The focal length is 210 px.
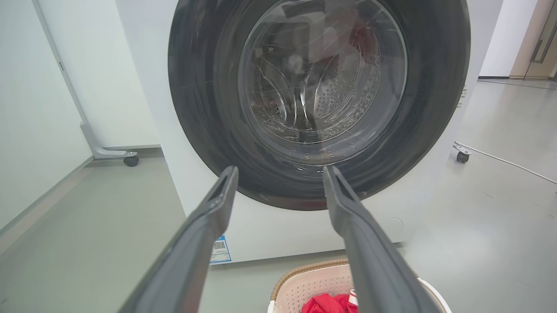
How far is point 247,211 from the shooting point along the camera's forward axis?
0.508 m

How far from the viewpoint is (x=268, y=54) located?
35.4 centimetres

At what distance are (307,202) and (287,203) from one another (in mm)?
44

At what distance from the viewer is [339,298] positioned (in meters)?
0.450

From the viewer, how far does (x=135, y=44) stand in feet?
0.998

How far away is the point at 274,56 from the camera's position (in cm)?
36.0

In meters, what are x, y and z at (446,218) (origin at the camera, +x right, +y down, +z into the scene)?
(0.633, 0.206, 0.785)

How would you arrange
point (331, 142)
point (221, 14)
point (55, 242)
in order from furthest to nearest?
point (55, 242)
point (331, 142)
point (221, 14)

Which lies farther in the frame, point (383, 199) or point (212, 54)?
point (383, 199)

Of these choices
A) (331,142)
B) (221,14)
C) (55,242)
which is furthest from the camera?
(55,242)

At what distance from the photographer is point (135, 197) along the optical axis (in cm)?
82.4

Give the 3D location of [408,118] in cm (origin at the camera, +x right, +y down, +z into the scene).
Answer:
(24.9, -9.0, 40.4)

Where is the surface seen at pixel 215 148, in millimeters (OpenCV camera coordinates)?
(-118, -31, 389)

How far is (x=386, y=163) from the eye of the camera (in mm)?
441

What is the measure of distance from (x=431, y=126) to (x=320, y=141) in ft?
0.682

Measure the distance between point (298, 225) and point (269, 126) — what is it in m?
0.276

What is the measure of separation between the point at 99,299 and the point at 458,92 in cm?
90.8

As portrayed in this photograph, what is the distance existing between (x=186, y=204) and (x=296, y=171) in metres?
0.264

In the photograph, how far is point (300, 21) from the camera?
32.8 cm

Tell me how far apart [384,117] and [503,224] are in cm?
80.2

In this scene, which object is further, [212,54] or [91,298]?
[91,298]

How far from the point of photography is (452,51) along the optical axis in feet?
1.087

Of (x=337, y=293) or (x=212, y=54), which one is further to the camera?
(x=337, y=293)
